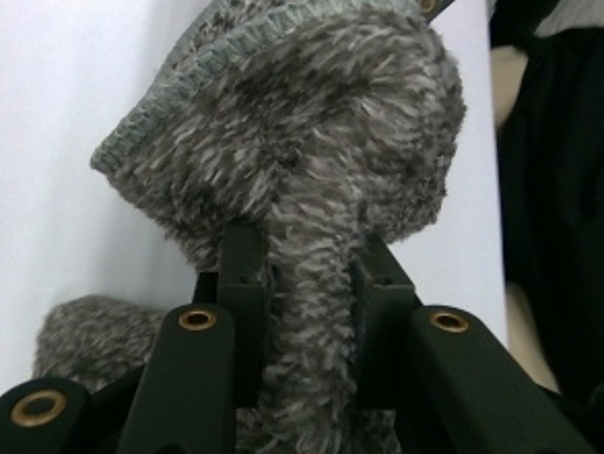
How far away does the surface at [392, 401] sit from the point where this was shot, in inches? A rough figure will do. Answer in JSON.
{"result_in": 3}
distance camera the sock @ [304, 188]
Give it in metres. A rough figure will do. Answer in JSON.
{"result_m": 0.09}
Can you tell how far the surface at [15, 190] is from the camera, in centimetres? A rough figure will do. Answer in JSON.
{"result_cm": 22}
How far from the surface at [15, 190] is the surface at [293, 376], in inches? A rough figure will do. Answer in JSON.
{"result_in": 8}
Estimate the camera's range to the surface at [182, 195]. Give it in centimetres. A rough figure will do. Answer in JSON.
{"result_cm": 9}
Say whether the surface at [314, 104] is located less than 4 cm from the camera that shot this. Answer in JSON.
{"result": false}
